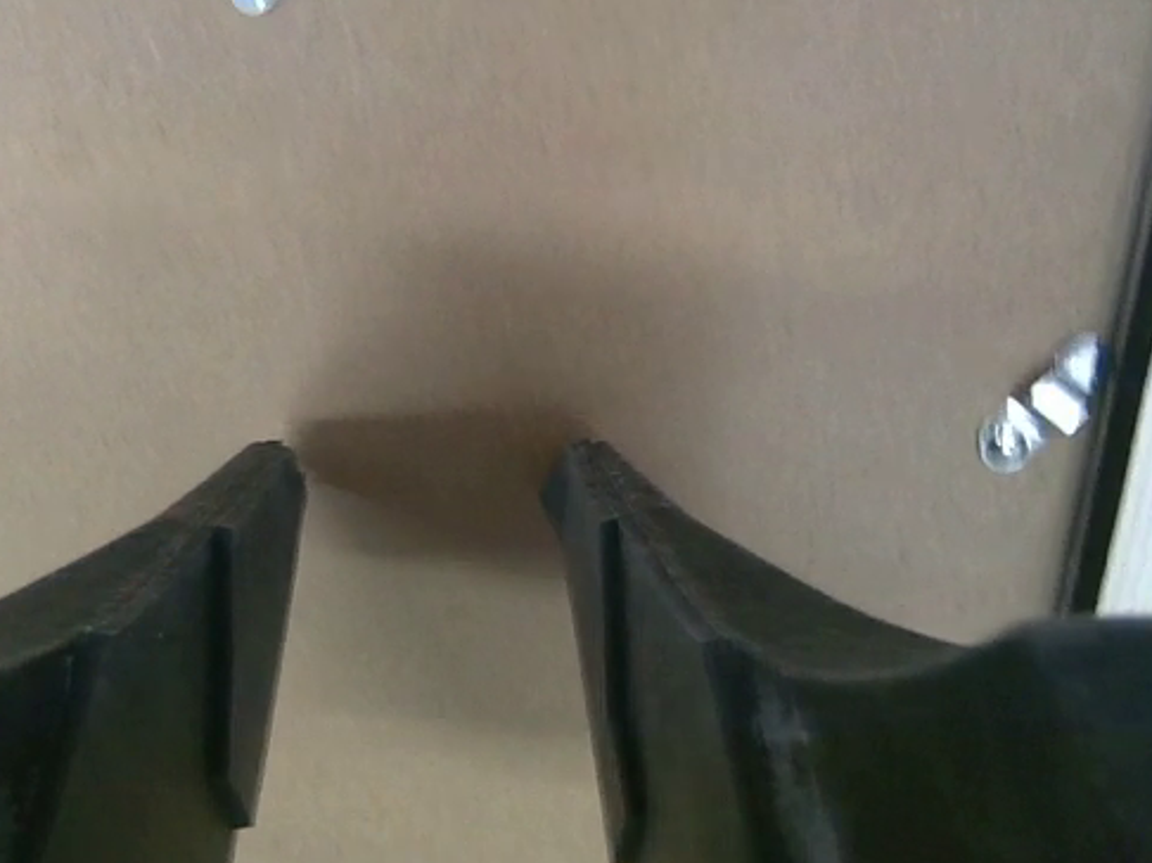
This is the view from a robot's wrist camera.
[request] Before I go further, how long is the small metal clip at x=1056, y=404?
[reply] 2.4 cm
